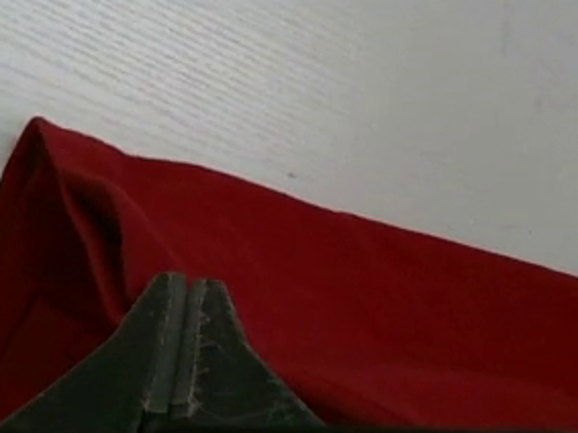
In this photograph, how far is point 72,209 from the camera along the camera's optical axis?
0.26 m

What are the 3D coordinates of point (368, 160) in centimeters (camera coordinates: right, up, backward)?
(3.0, 2.2, -31.4)

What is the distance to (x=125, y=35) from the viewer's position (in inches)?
10.82

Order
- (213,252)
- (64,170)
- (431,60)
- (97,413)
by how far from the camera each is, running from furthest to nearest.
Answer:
(431,60), (213,252), (64,170), (97,413)

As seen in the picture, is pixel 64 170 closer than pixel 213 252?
Yes

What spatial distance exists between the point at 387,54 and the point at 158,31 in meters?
0.09

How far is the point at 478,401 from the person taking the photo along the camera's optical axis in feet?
1.11

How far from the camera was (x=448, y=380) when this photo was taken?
334mm

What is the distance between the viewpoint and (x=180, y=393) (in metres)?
0.09

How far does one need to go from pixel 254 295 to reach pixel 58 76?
0.10m

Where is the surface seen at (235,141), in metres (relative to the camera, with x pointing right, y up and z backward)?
(-0.020, 0.027, -0.292)

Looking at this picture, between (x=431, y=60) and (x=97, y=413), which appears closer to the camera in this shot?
(x=97, y=413)

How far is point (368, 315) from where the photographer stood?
12.53 inches

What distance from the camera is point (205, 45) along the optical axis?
0.939 ft

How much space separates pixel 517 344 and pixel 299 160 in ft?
0.42

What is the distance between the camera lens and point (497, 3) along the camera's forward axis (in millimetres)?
335

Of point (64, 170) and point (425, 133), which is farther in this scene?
point (425, 133)

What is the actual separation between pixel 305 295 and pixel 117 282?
7.7 centimetres

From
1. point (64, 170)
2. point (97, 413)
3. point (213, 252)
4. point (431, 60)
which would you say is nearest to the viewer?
point (97, 413)

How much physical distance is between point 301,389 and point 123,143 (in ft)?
0.36

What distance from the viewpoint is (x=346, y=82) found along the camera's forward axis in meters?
0.31

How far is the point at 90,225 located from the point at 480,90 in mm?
170

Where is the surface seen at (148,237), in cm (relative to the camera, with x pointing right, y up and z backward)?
(-4.8, -0.7, -26.7)
